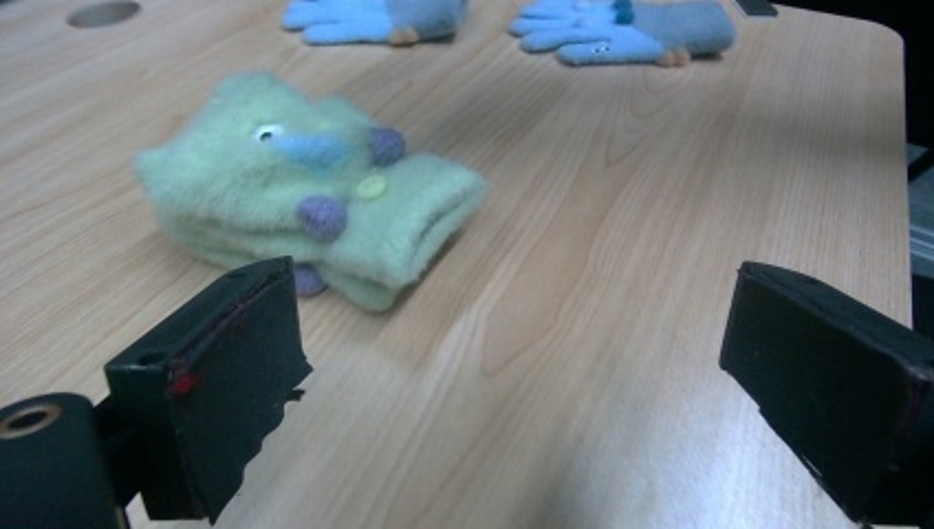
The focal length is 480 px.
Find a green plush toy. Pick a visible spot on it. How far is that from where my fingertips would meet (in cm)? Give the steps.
Where the fingertips would meet: at (507, 296), depth ≈ 11.4 cm
Green plush toy: at (283, 177), depth ≈ 16.6 cm
Forward = object depth - fingertip depth = 16.6 - 11.4 = 5.2 cm
Right of the fingertips ≈ -7.4 cm
Down from the fingertips ≈ -3.8 cm
Distance = √(forward² + right² + down²) = √(5.2² + (-7.4)² + (-3.8)²) = 9.8 cm
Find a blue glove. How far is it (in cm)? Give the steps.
Position in the image: (397, 23)
Edge pixels: (283, 23), (459, 23)
Apparent span = 459 - 283 = 176 px
Actual span ≈ 12.5 cm
Distance from the camera = focal length × actual span / apparent span = 480 × 12.5 / 176 = 34.1 cm
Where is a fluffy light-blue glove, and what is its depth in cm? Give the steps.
Position in the image: (675, 31)
Edge pixels: (512, 33), (734, 33)
Apparent span = 734 - 512 = 222 px
Actual span ≈ 13.9 cm
Distance from the camera = focal length × actual span / apparent span = 480 × 13.9 / 222 = 30.1 cm
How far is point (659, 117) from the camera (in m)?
0.262
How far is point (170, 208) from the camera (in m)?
0.166
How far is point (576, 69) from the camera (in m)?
0.296
